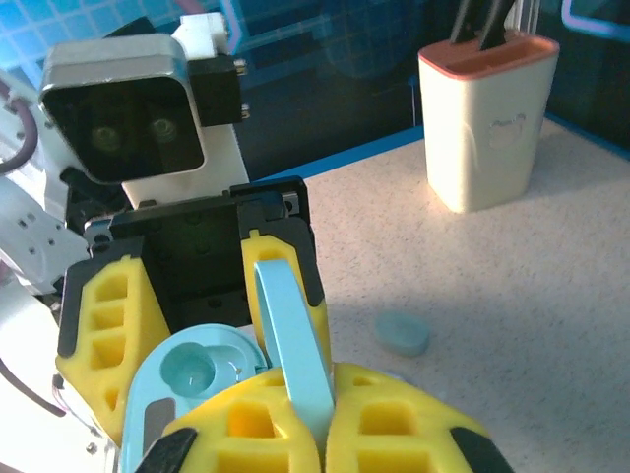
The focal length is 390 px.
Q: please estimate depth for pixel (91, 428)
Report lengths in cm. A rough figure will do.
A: Somewhere near 43 centimetres.
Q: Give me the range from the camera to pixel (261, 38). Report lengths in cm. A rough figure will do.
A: 62 centimetres from the camera.
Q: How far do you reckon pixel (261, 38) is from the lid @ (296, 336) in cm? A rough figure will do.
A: That's roughly 65 centimetres.
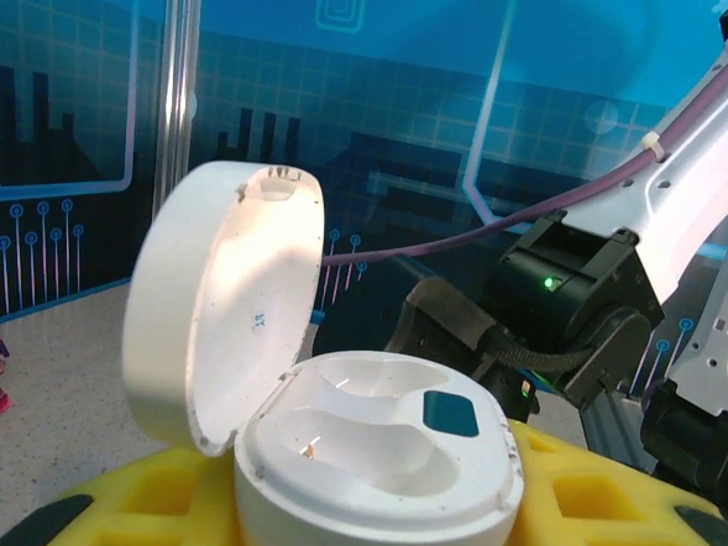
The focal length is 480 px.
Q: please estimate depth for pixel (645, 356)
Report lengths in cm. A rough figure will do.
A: Somewhere near 69 centimetres.
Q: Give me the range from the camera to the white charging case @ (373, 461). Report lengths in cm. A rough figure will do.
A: 6 centimetres from the camera.
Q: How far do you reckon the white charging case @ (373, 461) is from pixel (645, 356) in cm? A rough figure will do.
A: That's roughly 76 centimetres.
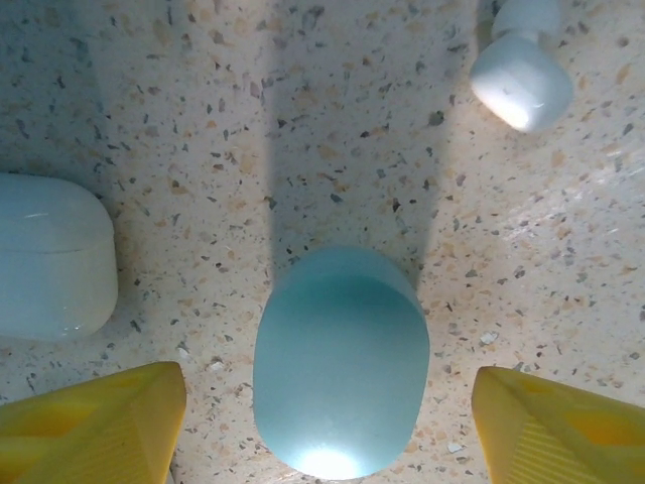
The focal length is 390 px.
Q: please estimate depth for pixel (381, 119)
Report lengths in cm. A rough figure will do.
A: Somewhere near 9 centimetres.
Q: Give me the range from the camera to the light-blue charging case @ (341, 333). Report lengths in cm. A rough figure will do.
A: 8 centimetres from the camera.
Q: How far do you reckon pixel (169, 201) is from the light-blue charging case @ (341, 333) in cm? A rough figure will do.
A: That's roughly 6 centimetres.
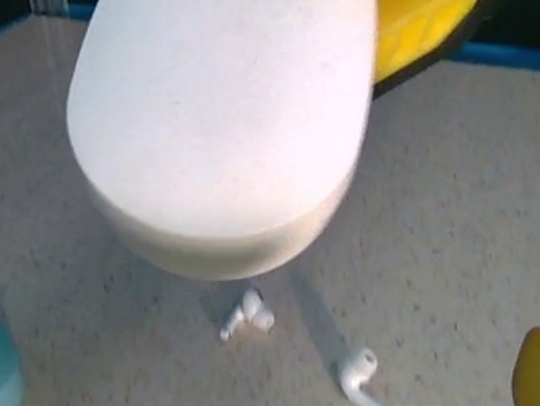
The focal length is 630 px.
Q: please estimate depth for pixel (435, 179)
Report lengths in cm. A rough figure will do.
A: Somewhere near 46 centimetres.
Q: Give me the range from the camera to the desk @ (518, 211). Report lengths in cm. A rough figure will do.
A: 43 centimetres from the camera.
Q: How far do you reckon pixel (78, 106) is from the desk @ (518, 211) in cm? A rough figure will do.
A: That's roughly 40 centimetres.
